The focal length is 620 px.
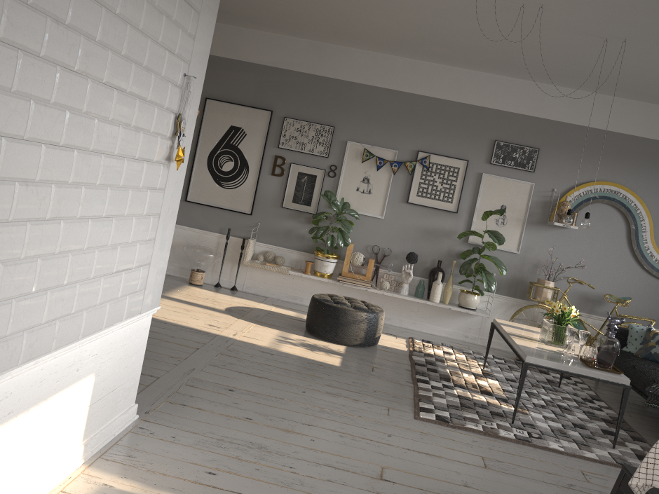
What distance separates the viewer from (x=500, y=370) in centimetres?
589

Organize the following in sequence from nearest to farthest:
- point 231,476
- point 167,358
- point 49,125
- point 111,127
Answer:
point 49,125, point 111,127, point 231,476, point 167,358

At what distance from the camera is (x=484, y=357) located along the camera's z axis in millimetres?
6317

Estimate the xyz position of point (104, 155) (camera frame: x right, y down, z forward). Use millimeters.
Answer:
(-821, -333, 2254)

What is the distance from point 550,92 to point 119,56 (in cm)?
568

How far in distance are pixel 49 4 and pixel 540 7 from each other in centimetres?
379

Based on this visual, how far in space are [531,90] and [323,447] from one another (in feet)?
16.3

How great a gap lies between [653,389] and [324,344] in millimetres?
2701

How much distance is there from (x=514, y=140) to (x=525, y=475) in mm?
4219

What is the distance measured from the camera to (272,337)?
5453mm

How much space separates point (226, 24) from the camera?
708cm

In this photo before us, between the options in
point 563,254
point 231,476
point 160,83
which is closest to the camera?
point 160,83

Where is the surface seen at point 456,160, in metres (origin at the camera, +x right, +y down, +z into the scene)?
(1.43, -0.97, 6.91)

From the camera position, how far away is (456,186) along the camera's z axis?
693 cm

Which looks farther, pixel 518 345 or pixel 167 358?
pixel 518 345

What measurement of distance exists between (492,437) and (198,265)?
155 inches

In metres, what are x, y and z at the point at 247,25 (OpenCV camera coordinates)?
(-0.93, -2.51, 6.93)

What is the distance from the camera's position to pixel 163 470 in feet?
9.16

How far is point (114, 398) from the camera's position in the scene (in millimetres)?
2954

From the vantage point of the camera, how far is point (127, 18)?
218cm

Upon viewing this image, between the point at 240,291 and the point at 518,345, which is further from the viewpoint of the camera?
the point at 240,291

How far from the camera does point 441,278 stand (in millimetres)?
6735

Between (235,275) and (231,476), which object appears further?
(235,275)
